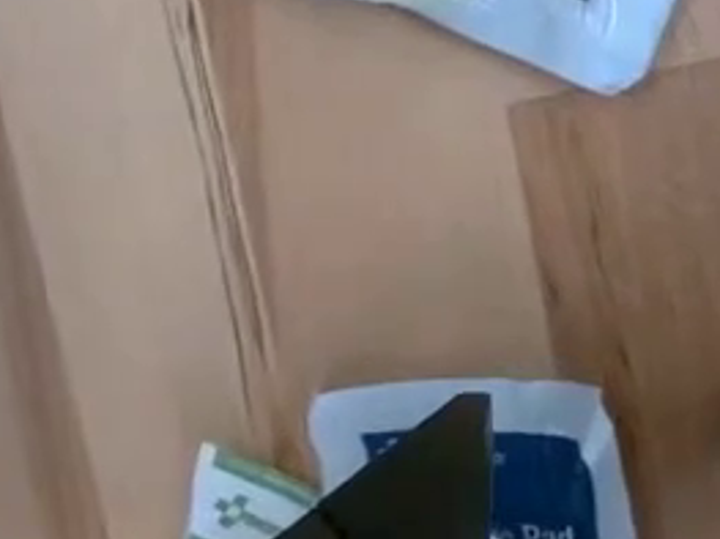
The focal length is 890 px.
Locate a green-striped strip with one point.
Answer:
[245, 526]

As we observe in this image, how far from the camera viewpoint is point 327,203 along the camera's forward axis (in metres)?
0.13

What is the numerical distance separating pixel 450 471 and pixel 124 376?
8.6 cm

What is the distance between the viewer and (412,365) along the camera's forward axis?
0.13 metres

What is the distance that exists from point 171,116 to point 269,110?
0.02 meters

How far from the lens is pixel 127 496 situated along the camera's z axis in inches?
6.29

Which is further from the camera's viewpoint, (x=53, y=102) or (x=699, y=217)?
(x=53, y=102)

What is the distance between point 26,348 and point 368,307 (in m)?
0.07

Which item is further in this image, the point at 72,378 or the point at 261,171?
the point at 72,378

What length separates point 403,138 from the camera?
120mm

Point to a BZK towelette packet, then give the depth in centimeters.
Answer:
(598, 9), 10.1 centimeters

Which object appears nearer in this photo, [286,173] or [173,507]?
[286,173]

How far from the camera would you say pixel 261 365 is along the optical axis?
14.0 centimetres

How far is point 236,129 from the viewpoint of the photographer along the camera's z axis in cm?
13.5

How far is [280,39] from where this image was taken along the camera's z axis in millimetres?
128

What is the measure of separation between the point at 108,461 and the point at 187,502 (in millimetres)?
17

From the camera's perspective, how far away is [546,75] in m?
0.11

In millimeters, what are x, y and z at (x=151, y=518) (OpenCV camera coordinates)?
(-34, 42, 158)

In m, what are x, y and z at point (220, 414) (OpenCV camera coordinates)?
(-0.021, 0.023, 0.146)
